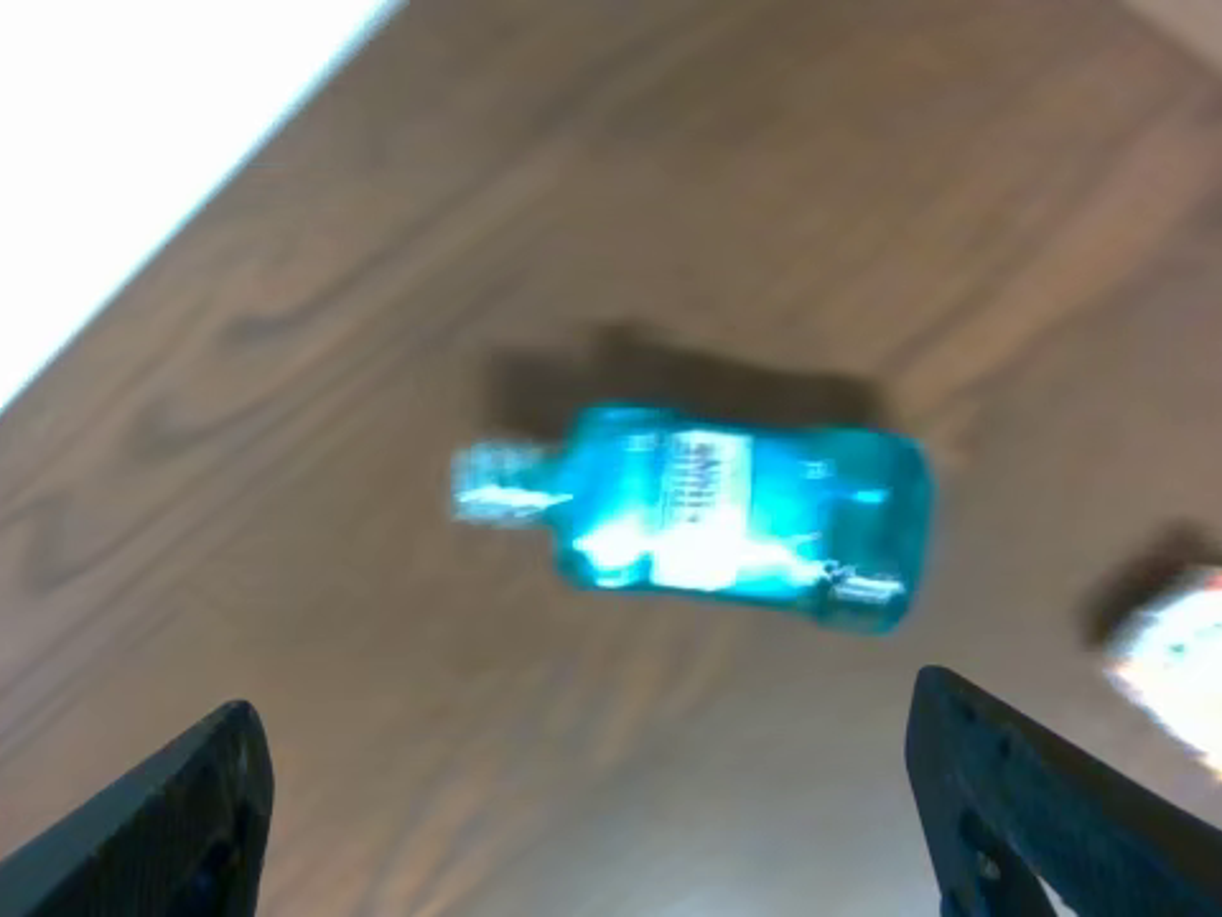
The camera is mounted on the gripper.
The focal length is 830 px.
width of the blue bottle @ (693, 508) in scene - 6.6 centimetres
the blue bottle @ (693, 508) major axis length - 20.2 centimetres
